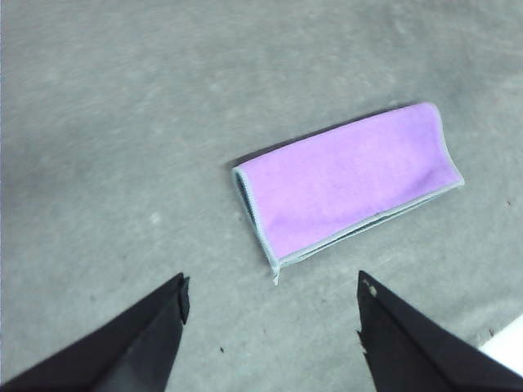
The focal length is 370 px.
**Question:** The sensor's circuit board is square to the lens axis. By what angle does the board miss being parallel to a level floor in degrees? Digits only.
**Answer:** 17

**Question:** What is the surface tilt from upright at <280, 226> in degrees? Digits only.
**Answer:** 80

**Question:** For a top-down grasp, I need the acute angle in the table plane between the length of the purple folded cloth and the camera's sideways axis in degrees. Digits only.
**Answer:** 25

